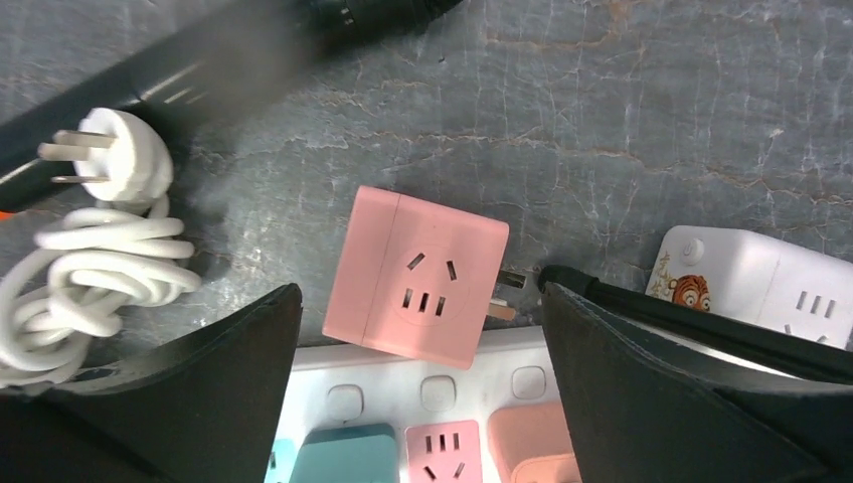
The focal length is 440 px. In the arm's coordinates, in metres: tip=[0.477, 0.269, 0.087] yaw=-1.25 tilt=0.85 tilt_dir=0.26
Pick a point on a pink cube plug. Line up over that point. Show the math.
Pink cube plug: at (417, 278)
Spot straight below the gripper: (419, 288)
Offset right in the image ≈ -0.001 m
Offset up in the image ≈ 0.004 m
Image right, in the arm's axes = (cos(yaw), sin(yaw)) = (cos(-1.25), sin(-1.25)) = (0.315, -0.949)
Image up, in the arm's axes = (-sin(yaw), cos(yaw)) = (0.949, 0.315)
Move = offset right × image right + offset up × image up = -0.001 × (0.315, -0.949) + 0.004 × (0.949, 0.315) = (0.003, 0.002) m
Target = tip + move = (0.477, 0.269) + (0.003, 0.002) = (0.480, 0.271) m
Length of the move = √(0.003² + 0.002²) = 0.004 m
Lined up before the move (within 0.02 m)? 0.004 < 0.02, so yes
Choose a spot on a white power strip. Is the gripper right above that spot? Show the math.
White power strip: at (433, 387)
Spot straight below the gripper: (419, 288)
Offset right in the image ≈ 0.008 m
Offset up in the image ≈ -0.049 m
Image right, in the arm's axes = (cos(yaw), sin(yaw)) = (cos(-1.25), sin(-1.25)) = (0.315, -0.949)
Image up, in the arm's axes = (-sin(yaw), cos(yaw)) = (0.949, 0.315)
Move = offset right × image right + offset up × image up = 0.008 × (0.315, -0.949) + (-0.049) × (0.949, 0.315) = (-0.044, -0.023) m
Target = tip + move = (0.477, 0.269) + (-0.044, -0.023) = (0.433, 0.246) m
Length of the move = √((-0.044)² + (-0.023)²) = 0.050 m
Lined up (within 0.02 m)? 0.050 ≥ 0.02, so no
